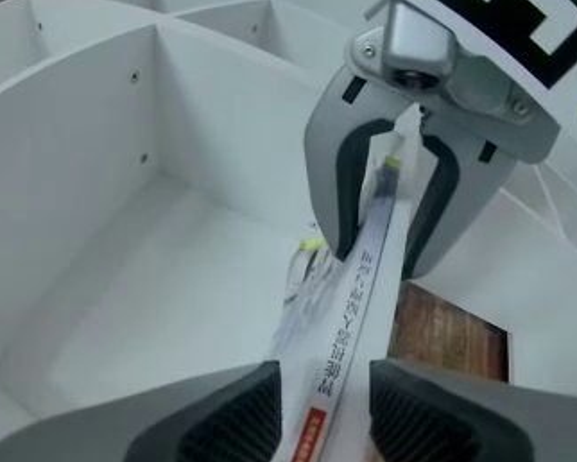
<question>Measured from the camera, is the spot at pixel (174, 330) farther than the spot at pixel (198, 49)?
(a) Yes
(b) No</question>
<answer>a</answer>
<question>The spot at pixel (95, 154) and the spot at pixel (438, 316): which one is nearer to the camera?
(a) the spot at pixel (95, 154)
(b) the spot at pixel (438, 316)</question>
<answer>a</answer>
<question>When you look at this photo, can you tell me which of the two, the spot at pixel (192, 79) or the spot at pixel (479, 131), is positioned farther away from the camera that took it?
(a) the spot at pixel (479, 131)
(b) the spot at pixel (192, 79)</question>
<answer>b</answer>
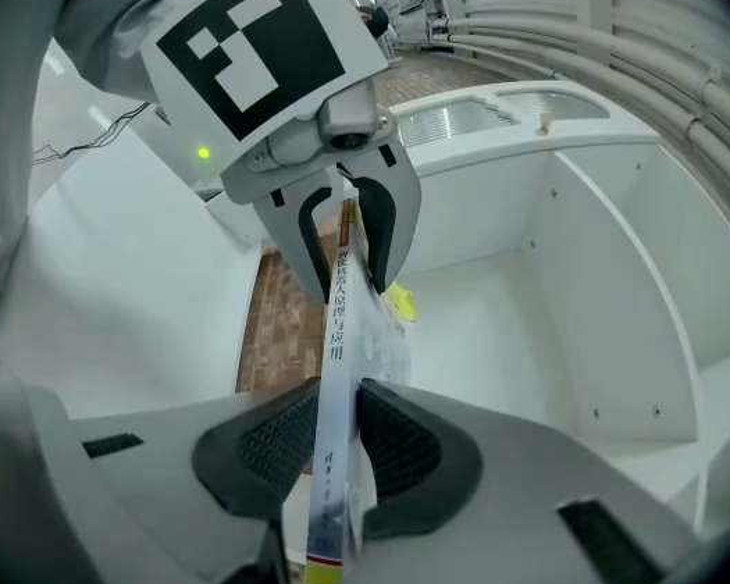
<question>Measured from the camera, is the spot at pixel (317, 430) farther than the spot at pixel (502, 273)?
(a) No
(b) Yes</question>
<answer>a</answer>
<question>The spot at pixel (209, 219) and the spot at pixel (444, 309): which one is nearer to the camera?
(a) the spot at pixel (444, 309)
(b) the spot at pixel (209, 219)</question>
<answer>a</answer>
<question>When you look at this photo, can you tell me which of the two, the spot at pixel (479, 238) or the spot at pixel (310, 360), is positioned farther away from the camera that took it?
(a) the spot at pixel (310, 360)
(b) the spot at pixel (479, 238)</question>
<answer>a</answer>
